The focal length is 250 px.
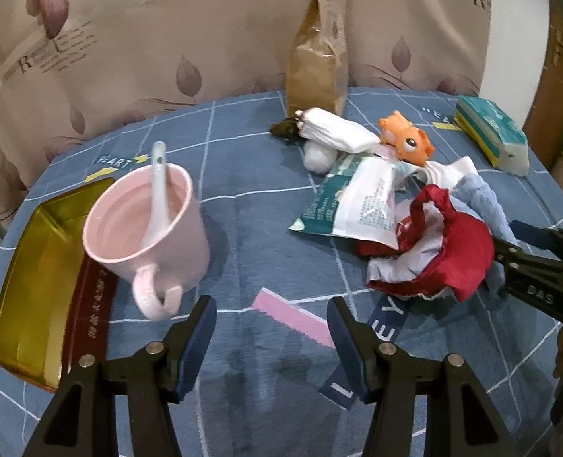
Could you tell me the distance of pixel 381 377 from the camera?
63 millimetres

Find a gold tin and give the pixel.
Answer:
[32, 274]

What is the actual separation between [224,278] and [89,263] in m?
0.12

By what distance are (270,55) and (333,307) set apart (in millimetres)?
459

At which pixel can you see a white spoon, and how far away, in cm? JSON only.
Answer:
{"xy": [155, 182], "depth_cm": 18.0}

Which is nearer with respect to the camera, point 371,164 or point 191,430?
point 191,430

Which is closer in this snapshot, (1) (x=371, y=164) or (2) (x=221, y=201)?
(1) (x=371, y=164)

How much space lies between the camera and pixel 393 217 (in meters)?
0.18

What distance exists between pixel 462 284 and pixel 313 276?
0.12 metres

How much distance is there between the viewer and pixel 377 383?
0.06 metres

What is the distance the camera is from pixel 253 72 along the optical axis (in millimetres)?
405

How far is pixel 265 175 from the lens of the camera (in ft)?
0.90

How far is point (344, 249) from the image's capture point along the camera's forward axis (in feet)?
0.69

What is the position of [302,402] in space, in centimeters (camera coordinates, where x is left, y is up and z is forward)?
(-1.5, -11.6, 13.3)

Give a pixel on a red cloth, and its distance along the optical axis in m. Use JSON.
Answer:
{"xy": [446, 254], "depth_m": 0.132}

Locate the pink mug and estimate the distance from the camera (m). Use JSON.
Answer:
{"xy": [143, 222], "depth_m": 0.198}

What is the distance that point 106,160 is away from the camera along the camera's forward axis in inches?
13.54

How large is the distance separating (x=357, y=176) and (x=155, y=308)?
0.20m

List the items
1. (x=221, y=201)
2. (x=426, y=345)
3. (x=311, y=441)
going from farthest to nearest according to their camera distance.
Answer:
(x=221, y=201), (x=426, y=345), (x=311, y=441)

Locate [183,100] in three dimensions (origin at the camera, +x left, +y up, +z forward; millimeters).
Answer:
(198, 265, 425)

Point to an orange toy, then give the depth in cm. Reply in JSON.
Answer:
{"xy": [406, 141], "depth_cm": 24.5}

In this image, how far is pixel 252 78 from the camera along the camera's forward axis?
1.362 ft

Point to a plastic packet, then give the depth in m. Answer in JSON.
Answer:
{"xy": [359, 202], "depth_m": 0.192}
